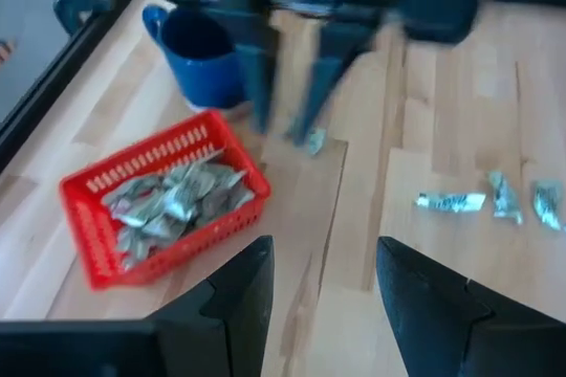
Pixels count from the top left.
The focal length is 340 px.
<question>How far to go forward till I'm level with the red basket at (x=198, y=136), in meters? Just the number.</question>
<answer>0.233</answer>
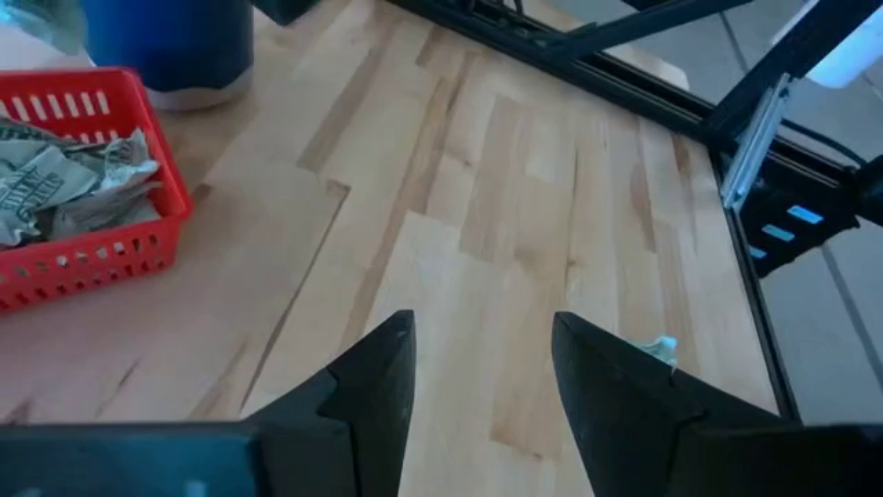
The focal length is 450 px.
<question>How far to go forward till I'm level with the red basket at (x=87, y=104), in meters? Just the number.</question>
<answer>0.162</answer>
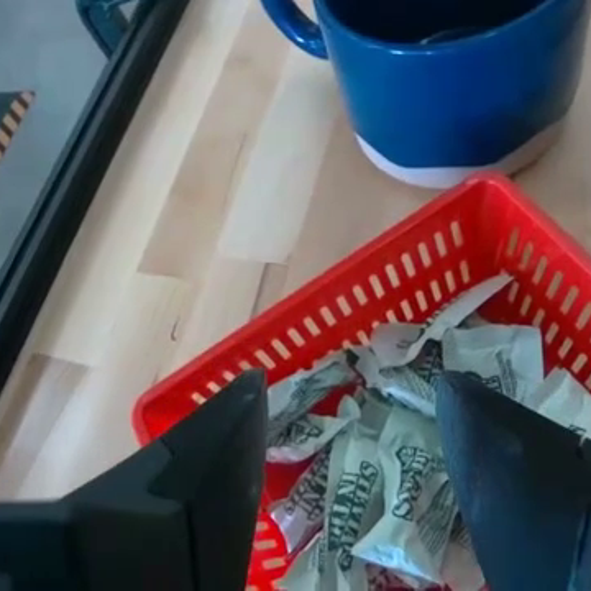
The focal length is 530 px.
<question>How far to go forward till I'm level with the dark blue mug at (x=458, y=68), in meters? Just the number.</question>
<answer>0.103</answer>
